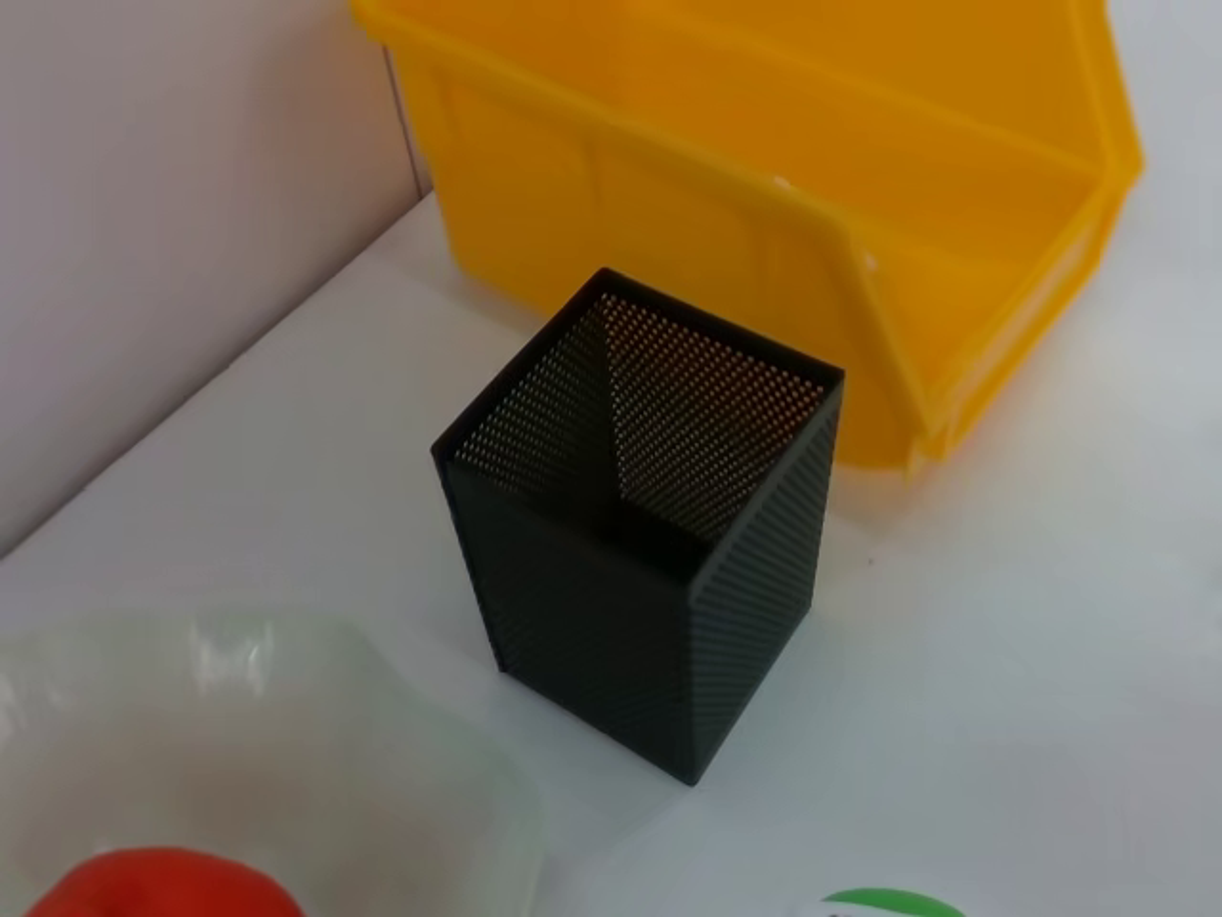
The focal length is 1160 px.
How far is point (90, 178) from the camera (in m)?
0.366
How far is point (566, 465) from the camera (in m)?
0.332
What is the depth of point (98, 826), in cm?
32.8
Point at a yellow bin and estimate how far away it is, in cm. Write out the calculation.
Pixel: (884, 182)
Endpoints: (449, 234), (1108, 234)
Size in the image = 1108 - 449 = 659 px
True size ≈ 23.0 cm
Distance = focal length × true size / size in the image = 1160 × 23.0 / 659 = 40.5 cm
